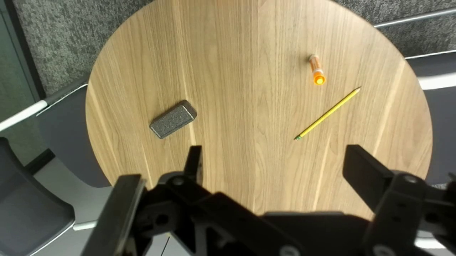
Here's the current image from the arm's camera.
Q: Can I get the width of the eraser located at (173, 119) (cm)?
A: ~5.7 cm.
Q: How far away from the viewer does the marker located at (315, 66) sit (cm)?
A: ~50.0 cm.
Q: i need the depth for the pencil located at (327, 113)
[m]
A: ~0.588 m.
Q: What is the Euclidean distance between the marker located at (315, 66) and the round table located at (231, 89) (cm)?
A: ~19.6 cm.
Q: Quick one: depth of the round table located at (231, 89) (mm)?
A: ~611 mm.
